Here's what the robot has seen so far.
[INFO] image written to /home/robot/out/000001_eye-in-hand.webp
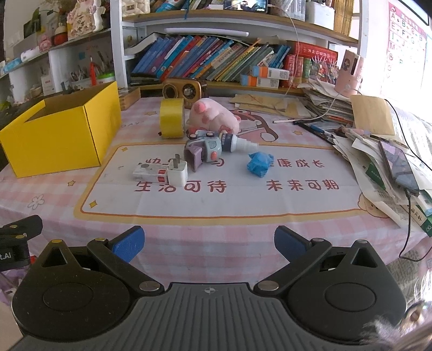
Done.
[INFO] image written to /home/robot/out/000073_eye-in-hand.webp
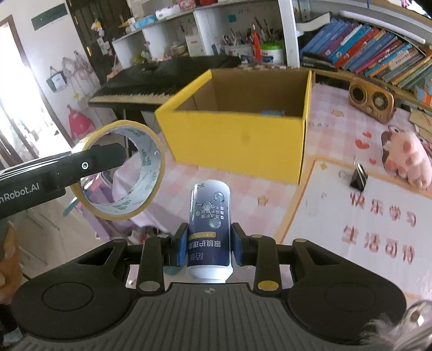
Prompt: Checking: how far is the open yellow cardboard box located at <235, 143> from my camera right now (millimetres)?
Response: ~288 millimetres

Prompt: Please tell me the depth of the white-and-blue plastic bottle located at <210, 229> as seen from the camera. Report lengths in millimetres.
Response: ~125 millimetres

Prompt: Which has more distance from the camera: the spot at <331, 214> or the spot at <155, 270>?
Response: The spot at <331, 214>

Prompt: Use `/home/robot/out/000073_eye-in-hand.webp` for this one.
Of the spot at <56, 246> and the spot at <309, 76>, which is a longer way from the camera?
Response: The spot at <56, 246>

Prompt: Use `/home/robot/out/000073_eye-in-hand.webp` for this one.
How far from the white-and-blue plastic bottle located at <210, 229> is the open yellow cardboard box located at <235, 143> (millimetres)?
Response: ~187 millimetres

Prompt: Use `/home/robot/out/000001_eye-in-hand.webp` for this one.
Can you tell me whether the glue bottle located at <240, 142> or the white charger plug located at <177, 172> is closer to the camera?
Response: The white charger plug

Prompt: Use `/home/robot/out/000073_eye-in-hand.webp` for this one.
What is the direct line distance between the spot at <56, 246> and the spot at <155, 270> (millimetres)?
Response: ~1830 millimetres

